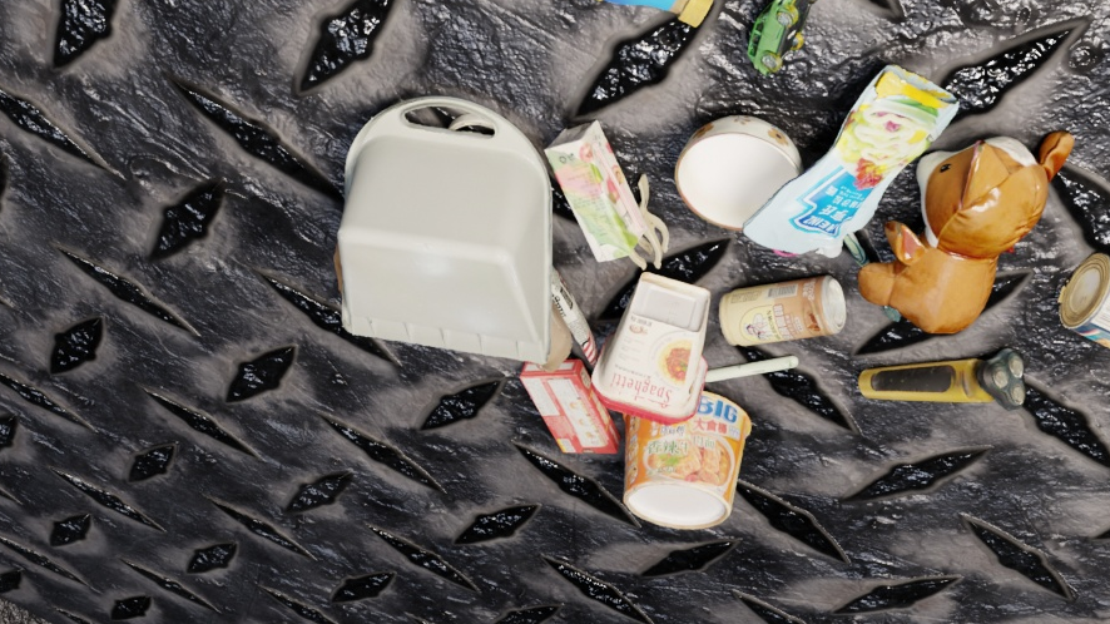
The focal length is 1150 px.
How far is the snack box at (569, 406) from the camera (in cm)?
138.3
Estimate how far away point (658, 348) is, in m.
1.14
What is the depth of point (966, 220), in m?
0.92
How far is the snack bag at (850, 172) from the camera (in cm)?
97.1
